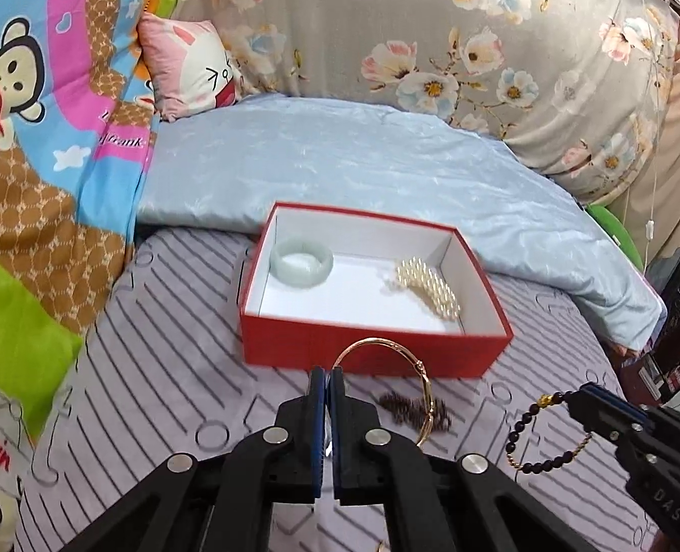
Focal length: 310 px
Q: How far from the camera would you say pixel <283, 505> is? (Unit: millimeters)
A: 167 mm
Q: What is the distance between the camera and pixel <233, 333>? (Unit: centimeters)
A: 27.0 cm
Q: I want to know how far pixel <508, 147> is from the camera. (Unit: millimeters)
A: 1005 mm
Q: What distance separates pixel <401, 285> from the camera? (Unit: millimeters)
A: 351 mm
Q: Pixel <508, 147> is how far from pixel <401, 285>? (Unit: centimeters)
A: 101.7 cm
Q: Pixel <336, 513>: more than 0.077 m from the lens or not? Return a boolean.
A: true
